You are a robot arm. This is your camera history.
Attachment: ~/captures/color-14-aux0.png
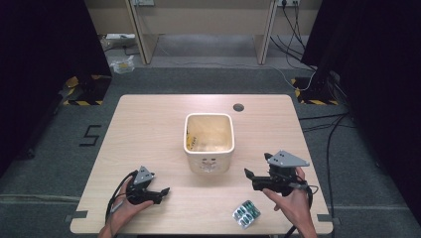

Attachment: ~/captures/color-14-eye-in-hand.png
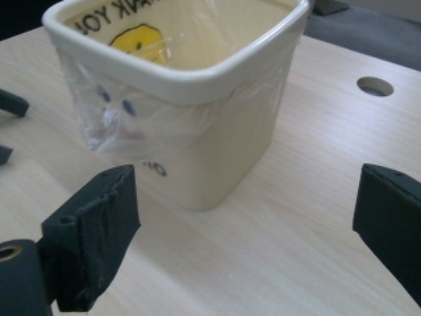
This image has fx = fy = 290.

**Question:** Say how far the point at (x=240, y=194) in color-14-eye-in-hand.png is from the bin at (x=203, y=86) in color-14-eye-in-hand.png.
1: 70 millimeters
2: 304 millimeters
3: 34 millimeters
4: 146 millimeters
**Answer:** 4: 146 millimeters

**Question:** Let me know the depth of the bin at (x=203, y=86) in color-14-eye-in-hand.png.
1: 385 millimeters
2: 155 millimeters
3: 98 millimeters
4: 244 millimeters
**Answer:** 2: 155 millimeters

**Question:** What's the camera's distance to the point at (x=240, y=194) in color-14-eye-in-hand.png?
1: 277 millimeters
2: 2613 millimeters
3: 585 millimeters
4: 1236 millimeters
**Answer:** 1: 277 millimeters

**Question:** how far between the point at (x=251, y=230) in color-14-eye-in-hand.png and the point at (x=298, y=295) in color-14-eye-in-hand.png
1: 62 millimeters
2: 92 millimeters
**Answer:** 1: 62 millimeters

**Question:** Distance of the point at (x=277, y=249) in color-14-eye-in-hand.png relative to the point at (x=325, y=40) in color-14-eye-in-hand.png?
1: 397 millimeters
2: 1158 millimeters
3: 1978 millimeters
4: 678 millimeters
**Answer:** 3: 1978 millimeters

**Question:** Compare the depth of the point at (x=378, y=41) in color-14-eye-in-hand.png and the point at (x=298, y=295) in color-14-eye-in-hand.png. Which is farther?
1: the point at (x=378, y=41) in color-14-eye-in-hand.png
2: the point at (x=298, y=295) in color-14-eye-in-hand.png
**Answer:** 1: the point at (x=378, y=41) in color-14-eye-in-hand.png

